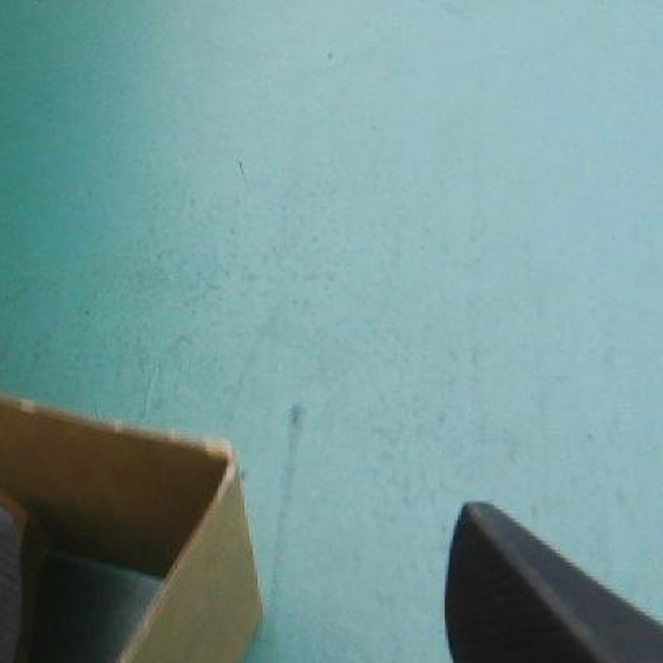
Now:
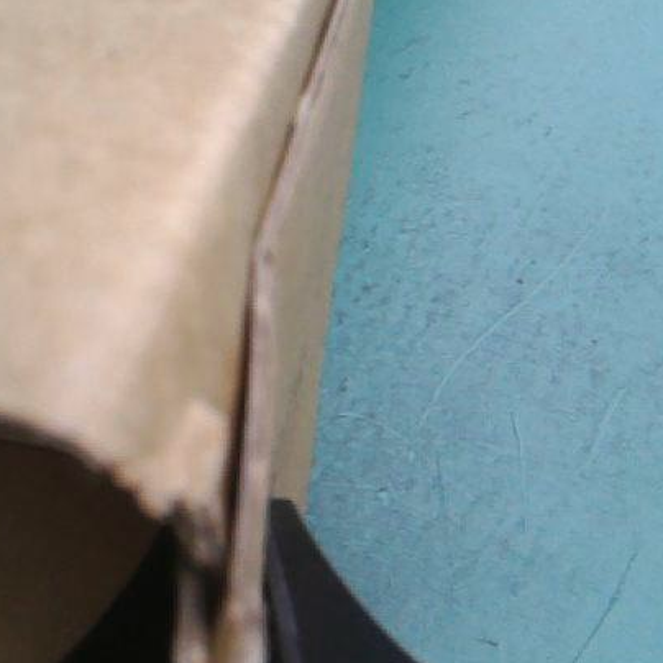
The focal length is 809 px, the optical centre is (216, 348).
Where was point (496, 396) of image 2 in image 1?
[81, 398]
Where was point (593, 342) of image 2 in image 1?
[134, 341]
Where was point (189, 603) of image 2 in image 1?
on the gripper
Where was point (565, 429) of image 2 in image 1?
[125, 405]
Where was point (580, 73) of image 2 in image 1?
[100, 145]
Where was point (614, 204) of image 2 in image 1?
[135, 239]
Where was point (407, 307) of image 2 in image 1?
[16, 357]
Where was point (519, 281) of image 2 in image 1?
[84, 314]
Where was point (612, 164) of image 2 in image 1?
[131, 209]
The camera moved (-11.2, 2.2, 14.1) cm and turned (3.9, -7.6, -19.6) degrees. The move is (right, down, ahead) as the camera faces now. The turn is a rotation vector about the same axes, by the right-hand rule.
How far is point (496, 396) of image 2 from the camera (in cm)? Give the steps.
In image 1: (81, 398)
Lens distortion: small
Corrected for the turn = (81, 398) rotated by (-3.9, 7.6, 19.6) degrees = (169, 422)
Shift in x = 169 - 496 = -327 px
Pixels from centre = 169 - 216 = -47 px
Depth = (focal length × move right - pixels from centre × move ahead) / shift = (809 × (-11.2) - (-47) × 14.1) / (-327) = (-9060.8 - (-662.7)) / (-327) = -8398.1 / (-327) = 25.7 cm
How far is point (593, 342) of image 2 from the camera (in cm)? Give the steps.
In image 1: (134, 341)
Lens distortion: small
Corrected for the turn = (134, 341) rotated by (-3.9, 7.6, 19.6) degrees = (237, 386)
Shift in x = 237 - 593 = -356 px
Pixels from centre = 237 - 216 = 21 px
Depth = (focal length × move right - pixels from centre × move ahead) / shift = (809 × (-11.2) - 21 × 14.1) / (-356) = (-9060.8 - 296.1) / (-356) = -9356.9 / (-356) = 26.3 cm
